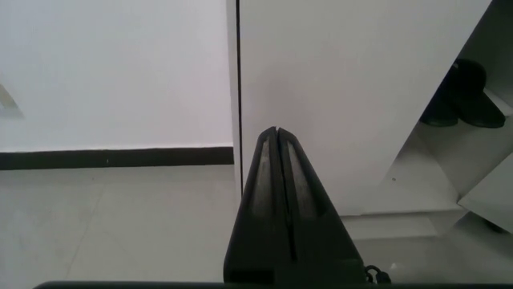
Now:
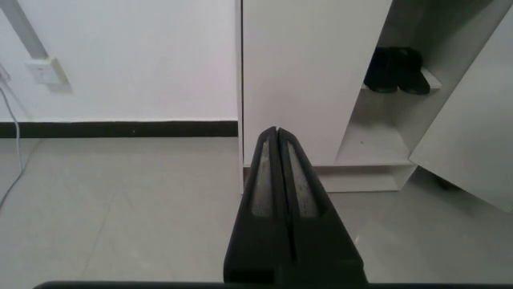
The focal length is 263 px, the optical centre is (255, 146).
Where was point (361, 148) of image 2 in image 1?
[395, 189]
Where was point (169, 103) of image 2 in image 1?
[148, 128]
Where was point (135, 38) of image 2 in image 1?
[97, 49]
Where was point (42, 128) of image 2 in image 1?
out of view
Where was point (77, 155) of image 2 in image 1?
[35, 192]
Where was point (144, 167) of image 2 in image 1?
[118, 208]
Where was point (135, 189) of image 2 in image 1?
[104, 240]
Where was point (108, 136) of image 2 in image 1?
[76, 166]
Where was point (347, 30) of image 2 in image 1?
[409, 44]
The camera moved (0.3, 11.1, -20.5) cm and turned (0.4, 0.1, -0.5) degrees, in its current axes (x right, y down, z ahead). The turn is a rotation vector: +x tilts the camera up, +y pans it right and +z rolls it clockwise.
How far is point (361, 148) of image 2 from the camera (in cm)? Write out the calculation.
Same point in image 1: (395, 189)
Lens distortion: small
Without the rotation = (395, 189) rotated by (-0.4, -0.1, 0.5) degrees = (394, 192)
Shift in y = 192 - 148 = 44 px
Pixels from centre = 192 - 146 = 46 px
Depth = (focal length * move down - pixels from centre * move ahead) / shift = (263 * 11.1 - 46 * (-20.5)) / 44 = (2919.3 - (-943)) / 44 = 3862.3 / 44 = 87.8 cm
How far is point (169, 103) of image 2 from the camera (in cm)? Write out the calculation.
Same point in image 1: (148, 128)
Lens distortion: small
Without the rotation = (148, 128) rotated by (-0.4, -0.1, 0.5) degrees = (148, 129)
Shift in y = 129 - 103 = 26 px
Pixels from centre = 129 - 146 = -17 px
Depth = (focal length * move down - pixels from centre * move ahead) / shift = (263 * 11.1 - (-17) * (-20.5)) / 26 = (2919.3 - 348.5) / 26 = 2570.8 / 26 = 98.9 cm
